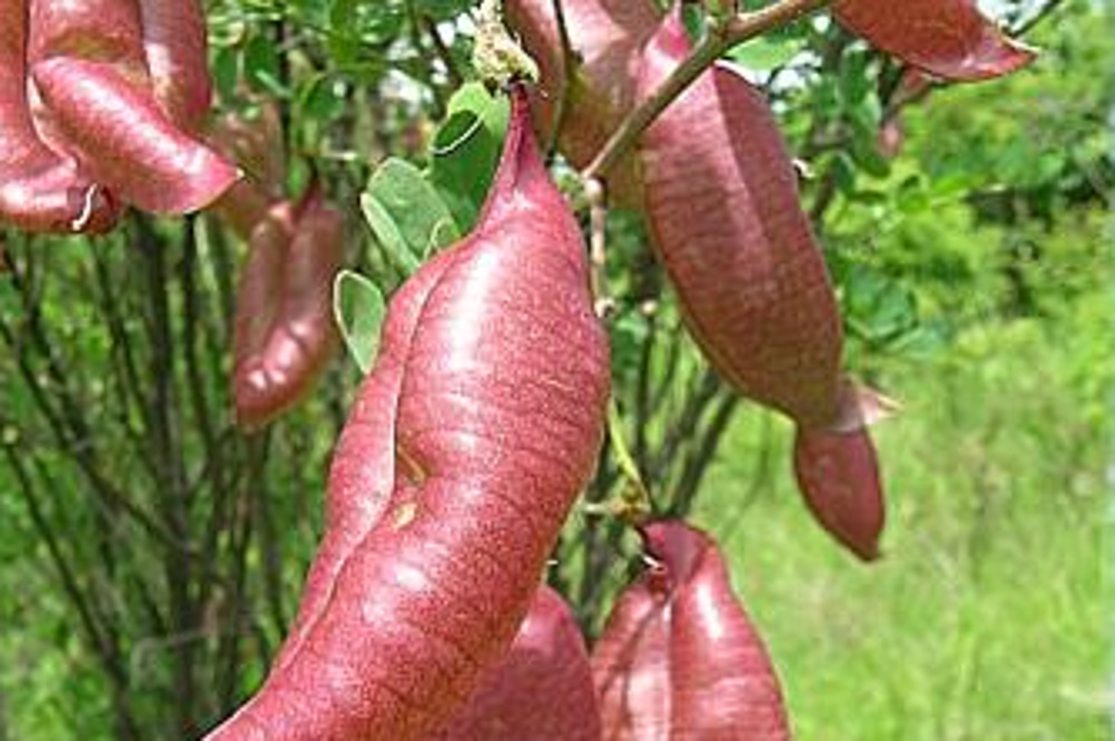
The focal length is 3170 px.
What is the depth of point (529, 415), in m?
0.236
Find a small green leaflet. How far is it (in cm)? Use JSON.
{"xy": [358, 315], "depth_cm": 28.4}
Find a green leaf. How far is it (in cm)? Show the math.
Pixel: (469, 148)
Endpoints: (462, 231), (479, 85)
Size in pixels = sqrt((479 - 462)**2 + (231 - 85)**2) = 147 px
True size ~ 1.2 cm
Distance = focal length * true size / size in pixels = 3170 * 1.2 / 147 = 25.9 cm
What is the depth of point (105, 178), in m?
0.298
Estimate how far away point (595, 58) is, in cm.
32.2
